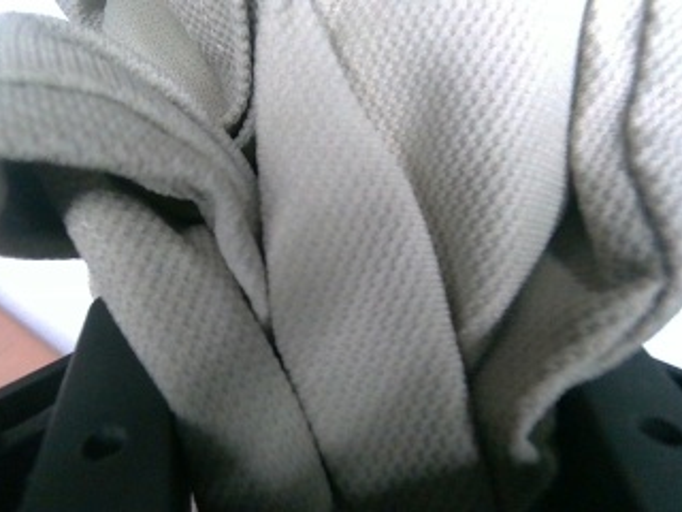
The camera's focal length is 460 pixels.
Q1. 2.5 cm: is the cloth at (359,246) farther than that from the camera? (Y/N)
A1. Y

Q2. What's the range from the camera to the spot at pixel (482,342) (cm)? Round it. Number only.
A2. 6

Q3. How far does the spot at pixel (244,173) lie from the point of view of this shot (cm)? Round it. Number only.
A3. 6

